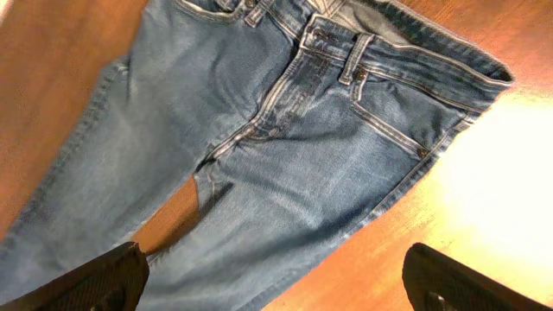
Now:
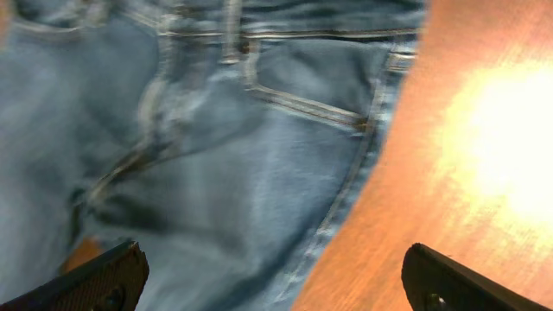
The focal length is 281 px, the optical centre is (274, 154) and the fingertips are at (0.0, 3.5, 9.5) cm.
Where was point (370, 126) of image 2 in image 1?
[428, 156]
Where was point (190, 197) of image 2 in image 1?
[287, 168]
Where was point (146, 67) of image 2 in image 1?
[278, 65]
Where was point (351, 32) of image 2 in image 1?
[441, 96]
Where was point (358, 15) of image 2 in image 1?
[450, 88]
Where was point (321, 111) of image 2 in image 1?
[398, 137]
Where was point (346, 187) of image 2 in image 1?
[398, 188]
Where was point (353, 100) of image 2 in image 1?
[422, 136]
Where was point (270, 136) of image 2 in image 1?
[358, 143]
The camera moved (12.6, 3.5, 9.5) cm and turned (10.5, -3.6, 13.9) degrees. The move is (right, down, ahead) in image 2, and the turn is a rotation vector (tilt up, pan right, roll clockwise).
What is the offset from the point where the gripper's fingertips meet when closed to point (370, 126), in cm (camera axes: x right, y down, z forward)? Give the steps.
In image 1: (428, 156)
Lens distortion: small
Corrected for the turn = (428, 156) rotated by (-10.5, 3.6, -13.9) degrees = (455, 167)
Parallax in x = 455 − 370 = 85 px
Pixels from centre = 455 − 274 = 181 px
Depth = (focal length × move right − pixels from centre × move ahead) ÷ parallax = (281 × 12.6 − 181 × 9.5) ÷ 85 = (3540.6 − 1719.5) ÷ 85 = 1821.1 ÷ 85 = 21.4 cm
Right of the camera = (x − centre x) × depth ÷ focal length = (370 − 274) × 21.4 ÷ 281 = 7.3 cm
Down from the camera = (y − centre y) × depth ÷ focal length = (126 − 154) × 21.4 ÷ 281 = -2.1 cm
From the fingertips = (right, down, depth) − fingertips = (7.3, -2.1, 21.4) − (0.0, 3.5, 9.5) = (7.3, -5.6, 11.9) cm
If I closed now, would that point be between the fingertips? no
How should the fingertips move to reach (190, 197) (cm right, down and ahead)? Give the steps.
In image 1: (287, 168)
Lens distortion: small
Corrected for the turn = (287, 168) rotated by (-10.5, 3.6, -13.9) degrees = (315, 215)
Parallax in x = 315 − 190 = 125 px
Pixels from centre = 315 − 274 = 41 px
Depth = (focal length × move right − pixels from centre × move ahead) ÷ parallax = (281 × 12.6 − 41 × 9.5) ÷ 125 = (3540.6 − 389.5) ÷ 125 = 3151.1 ÷ 125 = 25.2 cm
Right of the camera = (x − centre x) × depth ÷ focal length = (190 − 274) × 25.2 ÷ 281 = -7.5 cm
Down from the camera = (y − centre y) × depth ÷ focal length = (197 − 154) × 25.2 ÷ 281 = 3.9 cm
From the fingertips = (right, down, depth) − fingertips = (-7.5, 3.9, 25.2) − (0.0, 3.5, 9.5) = (-7.5, 0.4, 15.7) cm
If I closed now, would that point be between the fingertips? no
